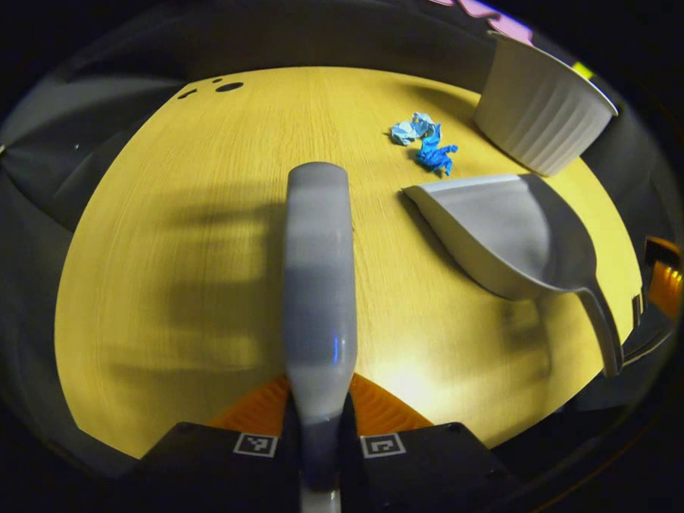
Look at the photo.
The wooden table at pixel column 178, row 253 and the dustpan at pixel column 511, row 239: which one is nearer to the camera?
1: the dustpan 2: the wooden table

2: the wooden table

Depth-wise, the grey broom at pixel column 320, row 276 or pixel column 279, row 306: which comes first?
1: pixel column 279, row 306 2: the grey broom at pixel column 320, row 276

2: the grey broom at pixel column 320, row 276

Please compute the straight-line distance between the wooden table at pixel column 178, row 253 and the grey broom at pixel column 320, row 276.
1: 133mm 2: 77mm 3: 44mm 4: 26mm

1: 133mm

